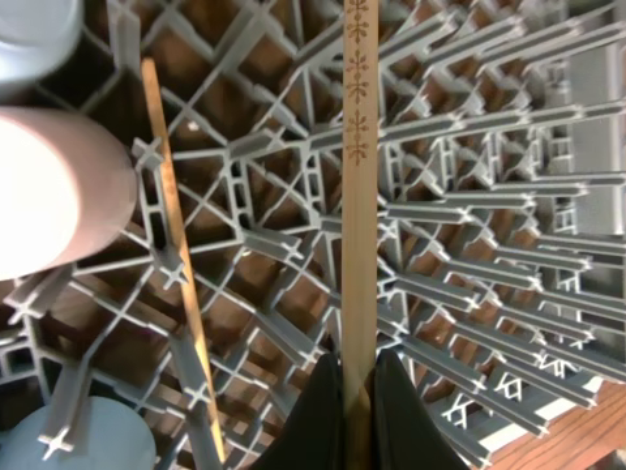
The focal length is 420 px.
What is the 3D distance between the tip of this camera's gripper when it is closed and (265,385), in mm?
201

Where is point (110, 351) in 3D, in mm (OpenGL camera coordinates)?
(-117, -68, -255)

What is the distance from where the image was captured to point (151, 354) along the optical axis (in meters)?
0.26

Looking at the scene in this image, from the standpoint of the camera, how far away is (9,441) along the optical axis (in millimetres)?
223

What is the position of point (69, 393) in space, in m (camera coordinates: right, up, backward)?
(-0.110, -0.072, -0.200)

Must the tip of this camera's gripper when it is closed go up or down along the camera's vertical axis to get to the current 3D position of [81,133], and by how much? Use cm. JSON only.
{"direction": "up", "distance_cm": 7.6}

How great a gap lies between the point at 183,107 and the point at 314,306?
156 millimetres

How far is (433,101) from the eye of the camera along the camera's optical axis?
320mm

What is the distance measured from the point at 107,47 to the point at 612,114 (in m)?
0.34

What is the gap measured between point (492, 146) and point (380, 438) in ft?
1.06

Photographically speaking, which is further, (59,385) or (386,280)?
(386,280)

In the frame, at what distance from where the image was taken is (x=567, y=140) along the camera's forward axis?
1.211 ft

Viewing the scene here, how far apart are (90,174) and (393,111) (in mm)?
207

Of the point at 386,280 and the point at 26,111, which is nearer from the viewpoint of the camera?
the point at 26,111

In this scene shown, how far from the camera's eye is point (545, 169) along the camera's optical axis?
36.4 centimetres

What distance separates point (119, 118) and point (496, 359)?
351 millimetres

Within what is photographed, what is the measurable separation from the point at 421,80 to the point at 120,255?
230 millimetres

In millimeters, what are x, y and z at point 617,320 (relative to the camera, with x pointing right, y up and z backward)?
(280, -79, -366)

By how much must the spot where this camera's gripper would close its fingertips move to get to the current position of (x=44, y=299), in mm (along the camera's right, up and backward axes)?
(-112, 9, -78)

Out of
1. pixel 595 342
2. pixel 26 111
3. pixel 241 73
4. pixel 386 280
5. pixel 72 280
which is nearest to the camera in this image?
pixel 26 111

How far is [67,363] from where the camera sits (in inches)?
9.14

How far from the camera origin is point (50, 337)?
246mm

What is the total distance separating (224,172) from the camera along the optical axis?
0.26 m

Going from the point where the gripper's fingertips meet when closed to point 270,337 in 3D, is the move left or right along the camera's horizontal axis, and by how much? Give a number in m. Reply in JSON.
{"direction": "left", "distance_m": 0.031}

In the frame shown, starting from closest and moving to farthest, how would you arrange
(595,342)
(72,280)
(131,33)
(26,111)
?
(26,111), (131,33), (72,280), (595,342)

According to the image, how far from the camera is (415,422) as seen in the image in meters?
0.06

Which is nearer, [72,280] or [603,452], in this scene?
[72,280]
